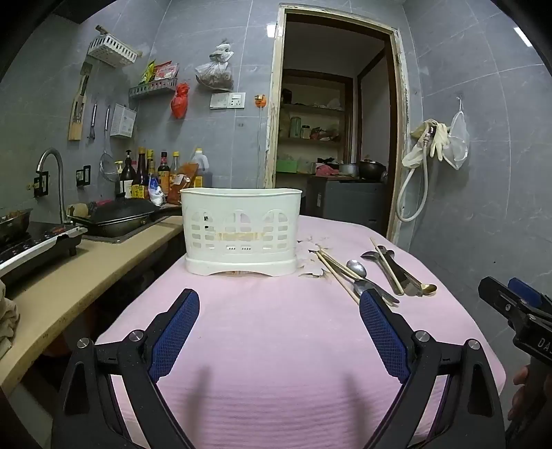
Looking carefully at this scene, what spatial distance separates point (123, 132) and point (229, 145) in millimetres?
542

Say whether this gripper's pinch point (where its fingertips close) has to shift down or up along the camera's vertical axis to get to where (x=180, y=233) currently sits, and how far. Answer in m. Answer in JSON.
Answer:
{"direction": "up", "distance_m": 0.033}

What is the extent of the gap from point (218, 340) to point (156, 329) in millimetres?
124

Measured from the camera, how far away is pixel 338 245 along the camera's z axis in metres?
0.476

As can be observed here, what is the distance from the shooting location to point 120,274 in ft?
0.953

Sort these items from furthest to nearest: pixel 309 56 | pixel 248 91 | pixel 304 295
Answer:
pixel 309 56 > pixel 248 91 > pixel 304 295

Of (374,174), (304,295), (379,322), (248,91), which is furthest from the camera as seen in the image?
(374,174)

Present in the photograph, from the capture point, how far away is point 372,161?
1396 millimetres

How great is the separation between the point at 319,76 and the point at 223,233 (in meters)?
2.394

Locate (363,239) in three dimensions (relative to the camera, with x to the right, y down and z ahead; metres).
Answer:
(0.226, 0.016, 0.525)

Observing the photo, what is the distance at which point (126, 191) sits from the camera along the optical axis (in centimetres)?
76.6

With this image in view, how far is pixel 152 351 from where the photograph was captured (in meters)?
0.060

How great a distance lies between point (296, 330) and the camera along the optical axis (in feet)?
0.671

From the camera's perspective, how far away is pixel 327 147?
2187mm

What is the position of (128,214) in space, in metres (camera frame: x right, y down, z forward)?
(-0.438, -0.056, 0.512)

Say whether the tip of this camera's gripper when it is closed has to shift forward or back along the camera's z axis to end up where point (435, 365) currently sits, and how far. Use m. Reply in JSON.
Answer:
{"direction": "back", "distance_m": 0.083}

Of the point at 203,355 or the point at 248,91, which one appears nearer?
the point at 203,355

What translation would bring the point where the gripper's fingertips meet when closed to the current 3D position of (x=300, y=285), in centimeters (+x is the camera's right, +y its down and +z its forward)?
(3.4, 4.0, 17.0)

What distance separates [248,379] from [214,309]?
0.107m

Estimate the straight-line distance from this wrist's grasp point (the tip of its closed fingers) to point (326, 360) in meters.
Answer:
0.097

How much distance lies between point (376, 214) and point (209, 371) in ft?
5.009

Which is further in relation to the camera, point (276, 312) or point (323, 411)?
point (276, 312)

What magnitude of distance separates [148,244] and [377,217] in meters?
1.455

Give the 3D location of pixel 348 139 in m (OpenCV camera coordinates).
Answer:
(0.765, -1.010, 2.028)

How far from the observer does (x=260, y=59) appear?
2.642 feet

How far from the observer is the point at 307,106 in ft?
6.515

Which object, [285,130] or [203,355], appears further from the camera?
[285,130]
